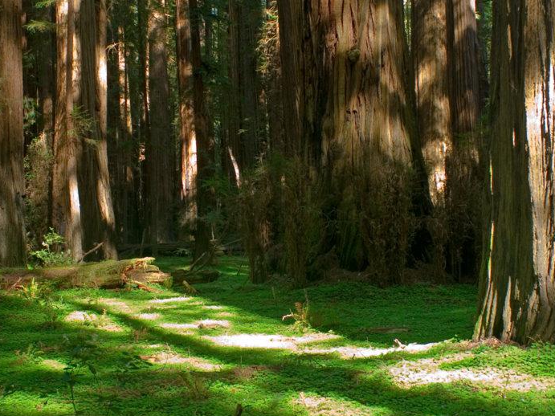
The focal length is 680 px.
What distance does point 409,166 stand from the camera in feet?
27.9

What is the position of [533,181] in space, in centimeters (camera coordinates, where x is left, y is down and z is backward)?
(-154, -16, -413)

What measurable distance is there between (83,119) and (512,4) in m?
10.3

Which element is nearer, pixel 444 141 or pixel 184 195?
pixel 444 141

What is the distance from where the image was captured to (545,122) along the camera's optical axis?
13.5 feet

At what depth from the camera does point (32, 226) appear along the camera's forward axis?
553 inches

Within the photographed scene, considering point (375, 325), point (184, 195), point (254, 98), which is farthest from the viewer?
point (254, 98)

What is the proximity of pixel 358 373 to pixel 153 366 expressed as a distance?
4.57 ft

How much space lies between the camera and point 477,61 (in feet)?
49.0

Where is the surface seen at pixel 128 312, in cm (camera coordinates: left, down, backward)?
(154, 108, -712)

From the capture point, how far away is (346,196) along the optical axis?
8327 millimetres

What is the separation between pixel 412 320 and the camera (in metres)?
6.02

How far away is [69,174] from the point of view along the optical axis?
13072mm

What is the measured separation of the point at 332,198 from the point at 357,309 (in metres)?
2.04

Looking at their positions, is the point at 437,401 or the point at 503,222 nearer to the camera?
the point at 437,401

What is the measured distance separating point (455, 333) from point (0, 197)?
24.9 feet

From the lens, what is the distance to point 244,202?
27.3 ft

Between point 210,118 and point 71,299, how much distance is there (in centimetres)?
1914

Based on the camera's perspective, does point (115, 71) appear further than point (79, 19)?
Yes

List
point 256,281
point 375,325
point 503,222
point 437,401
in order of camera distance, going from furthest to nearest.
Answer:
point 256,281 > point 375,325 > point 503,222 > point 437,401

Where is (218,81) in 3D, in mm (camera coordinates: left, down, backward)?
(1884, -4065, -21825)

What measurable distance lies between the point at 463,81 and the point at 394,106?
601 centimetres

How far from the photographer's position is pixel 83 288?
8520 mm
